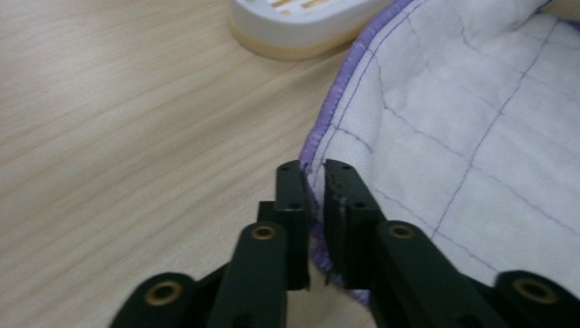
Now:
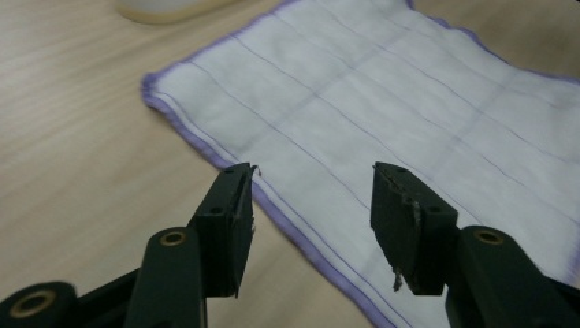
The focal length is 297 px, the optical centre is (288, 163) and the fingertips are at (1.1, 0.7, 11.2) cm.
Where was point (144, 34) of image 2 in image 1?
[272, 75]
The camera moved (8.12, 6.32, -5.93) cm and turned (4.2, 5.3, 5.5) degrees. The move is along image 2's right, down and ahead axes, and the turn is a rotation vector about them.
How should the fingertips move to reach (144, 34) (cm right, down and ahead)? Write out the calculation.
Same point in image 1: (272, 75)
Lens distortion: small
Without the rotation = (272, 75) rotated by (-4.2, -5.3, -5.5) degrees = (238, 101)
Parallax in x = 238 - 144 = 94 px
Pixels from centre = 238 - 288 = -50 px
Depth = (focal length * move right - pixels from centre * move ahead) / parallax = (297 * 8.12 - (-50) * (-5.93)) / 94 = (2411.64 - 296.5) / 94 = 2115.14 / 94 = 22.5 cm
Right of the camera ≈ -11.0 cm
Down from the camera ≈ -9.8 cm
From the fingertips = (right, down, depth) - fingertips = (-11.0, -9.8, 22.5) - (1.1, 0.7, 11.2) = (-12.1, -10.5, 11.3) cm
Between the fingers? no
